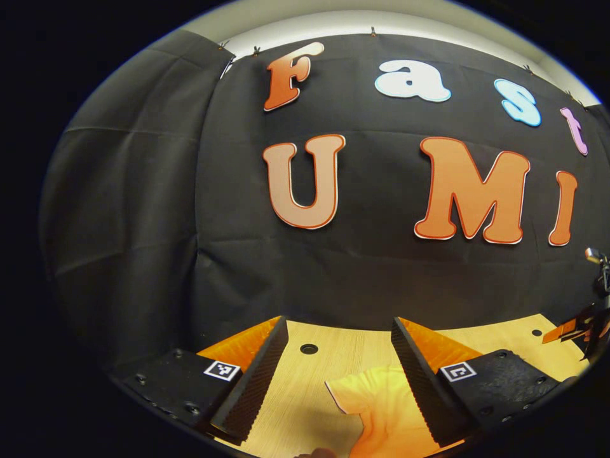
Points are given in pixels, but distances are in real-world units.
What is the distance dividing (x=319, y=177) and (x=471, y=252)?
517 mm

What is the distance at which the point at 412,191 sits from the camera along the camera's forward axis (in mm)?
474

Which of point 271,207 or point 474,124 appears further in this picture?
point 271,207

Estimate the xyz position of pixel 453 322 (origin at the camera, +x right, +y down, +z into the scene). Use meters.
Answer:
(0.500, 0.377, 0.496)

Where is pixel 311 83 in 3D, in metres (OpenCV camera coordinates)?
(-0.008, -0.564, 0.527)

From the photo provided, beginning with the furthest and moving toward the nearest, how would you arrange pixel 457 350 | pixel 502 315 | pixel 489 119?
pixel 502 315
pixel 489 119
pixel 457 350

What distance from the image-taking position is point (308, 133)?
569 mm

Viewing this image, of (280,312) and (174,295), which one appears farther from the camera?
(280,312)

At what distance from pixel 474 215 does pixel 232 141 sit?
0.84 m

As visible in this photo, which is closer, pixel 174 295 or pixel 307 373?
pixel 307 373

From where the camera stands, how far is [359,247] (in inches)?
22.46

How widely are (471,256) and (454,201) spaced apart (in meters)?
0.20

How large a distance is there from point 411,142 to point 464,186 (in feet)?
0.65

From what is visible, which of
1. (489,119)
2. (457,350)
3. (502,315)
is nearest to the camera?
(457,350)

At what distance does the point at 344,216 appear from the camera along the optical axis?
0.57 meters

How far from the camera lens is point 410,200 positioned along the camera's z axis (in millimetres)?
482

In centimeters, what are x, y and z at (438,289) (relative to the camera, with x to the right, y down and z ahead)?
(40.1, 21.1, 49.8)

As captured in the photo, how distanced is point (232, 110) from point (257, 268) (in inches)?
27.56

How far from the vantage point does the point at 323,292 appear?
65.5 centimetres

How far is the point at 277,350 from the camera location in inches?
4.63

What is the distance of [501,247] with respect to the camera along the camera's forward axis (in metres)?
0.39

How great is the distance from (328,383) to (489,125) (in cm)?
93.1

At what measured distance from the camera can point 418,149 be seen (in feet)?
1.45
